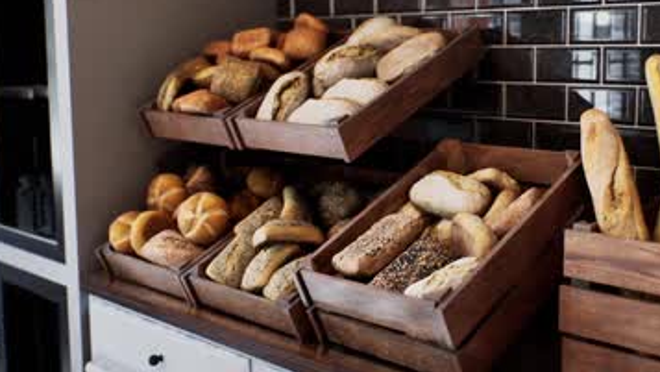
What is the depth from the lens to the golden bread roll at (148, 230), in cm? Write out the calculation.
Edge pixels: (131, 248), (171, 216)
Real span across the line of sight ~ 11.6 cm
Apparent span = sqrt((171 - 131)**2 + (248 - 216)**2) = 51 px
Focal length ~ 780 px
Distance from the camera = focal length * real span / apparent span = 780 * 11.6 / 51 = 177.4 cm
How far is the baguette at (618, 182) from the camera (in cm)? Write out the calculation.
Edge pixels: (592, 108), (625, 238)
Real span across the line of sight ~ 21.7 cm
Apparent span = sqrt((625 - 592)**2 + (238 - 108)**2) = 134 px
Distance from the camera = focal length * real span / apparent span = 780 * 21.7 / 134 = 126.3 cm
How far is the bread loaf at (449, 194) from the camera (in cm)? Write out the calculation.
Edge pixels: (412, 186), (488, 204)
Real span across the line of sight ~ 14.9 cm
Apparent span = sqrt((488 - 412)**2 + (204 - 186)**2) = 78 px
Distance from the camera = focal length * real span / apparent span = 780 * 14.9 / 78 = 149.0 cm
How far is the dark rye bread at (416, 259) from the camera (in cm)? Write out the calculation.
Edge pixels: (371, 285), (435, 229)
Real span across the line of sight ~ 14.7 cm
Apparent span = sqrt((435 - 371)**2 + (285 - 229)**2) = 85 px
Distance from the camera = focal length * real span / apparent span = 780 * 14.7 / 85 = 134.9 cm
